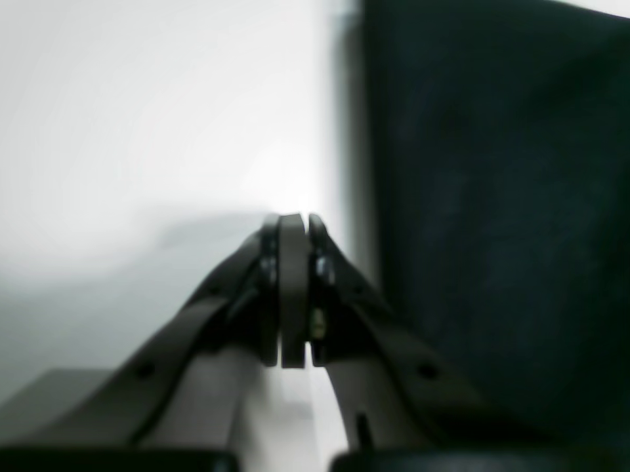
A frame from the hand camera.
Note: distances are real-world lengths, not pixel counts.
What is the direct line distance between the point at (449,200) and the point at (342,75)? 6.4 cm
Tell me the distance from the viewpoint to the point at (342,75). 13.7 cm
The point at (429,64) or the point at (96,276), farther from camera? the point at (429,64)
